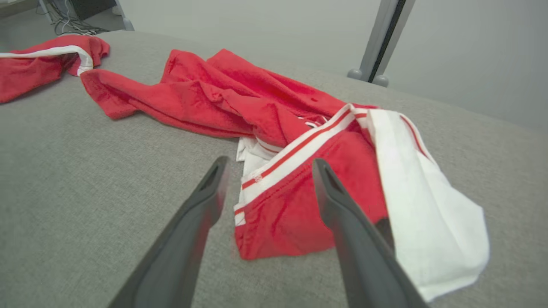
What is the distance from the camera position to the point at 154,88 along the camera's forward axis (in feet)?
0.730

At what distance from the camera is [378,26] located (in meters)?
0.482

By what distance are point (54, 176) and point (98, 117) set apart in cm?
8.1

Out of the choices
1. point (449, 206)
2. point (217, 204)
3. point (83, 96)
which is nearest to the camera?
point (217, 204)

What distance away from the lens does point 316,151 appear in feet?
0.466

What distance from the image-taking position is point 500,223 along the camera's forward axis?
0.531ft

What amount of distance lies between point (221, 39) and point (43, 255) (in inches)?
28.67

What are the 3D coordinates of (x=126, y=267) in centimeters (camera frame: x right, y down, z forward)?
(-10.4, 8.1, 14.3)

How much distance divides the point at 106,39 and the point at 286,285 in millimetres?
586

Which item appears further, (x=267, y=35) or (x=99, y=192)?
(x=267, y=35)

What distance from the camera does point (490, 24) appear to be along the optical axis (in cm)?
38.3

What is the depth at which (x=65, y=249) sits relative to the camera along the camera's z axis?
5.96 inches

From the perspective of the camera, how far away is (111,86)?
0.760 ft

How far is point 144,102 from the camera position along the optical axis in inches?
8.74

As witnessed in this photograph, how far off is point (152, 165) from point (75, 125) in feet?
0.420

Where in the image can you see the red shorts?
(38, 64)

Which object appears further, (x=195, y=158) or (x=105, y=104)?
(x=105, y=104)

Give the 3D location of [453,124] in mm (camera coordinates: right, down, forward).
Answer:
(222, -34, 252)
